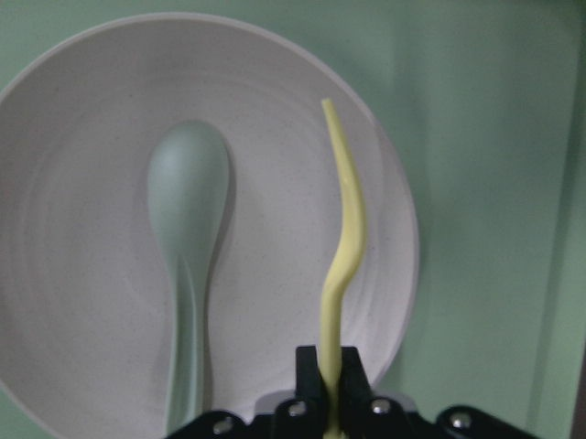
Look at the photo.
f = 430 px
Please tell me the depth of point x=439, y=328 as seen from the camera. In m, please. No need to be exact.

Approx. 0.21 m.

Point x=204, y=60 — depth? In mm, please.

Approx. 182 mm.

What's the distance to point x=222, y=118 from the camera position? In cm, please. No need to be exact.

Approx. 19 cm.

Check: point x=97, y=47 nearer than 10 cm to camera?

Nope.

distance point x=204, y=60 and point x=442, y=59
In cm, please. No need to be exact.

Approx. 11 cm.

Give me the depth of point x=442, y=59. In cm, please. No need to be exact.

Approx. 19 cm.

